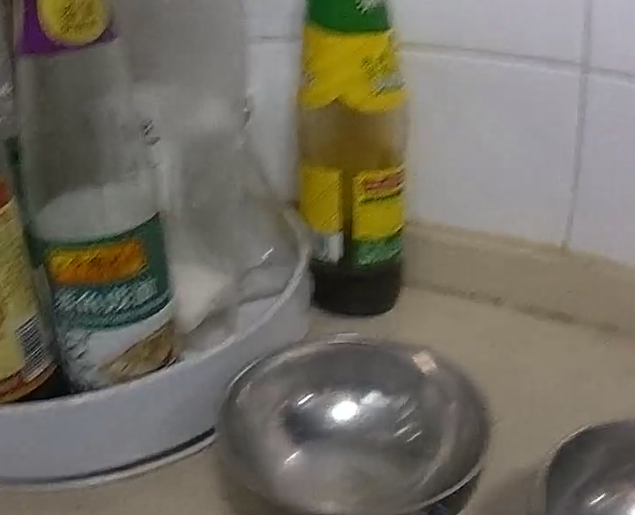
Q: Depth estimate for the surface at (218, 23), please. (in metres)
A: 0.300m
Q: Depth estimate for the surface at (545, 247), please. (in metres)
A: 0.441m
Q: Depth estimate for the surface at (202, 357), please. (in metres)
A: 0.293m
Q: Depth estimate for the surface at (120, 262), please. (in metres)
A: 0.275m
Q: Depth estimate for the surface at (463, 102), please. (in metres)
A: 0.428m
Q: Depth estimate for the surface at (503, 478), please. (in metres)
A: 0.305m
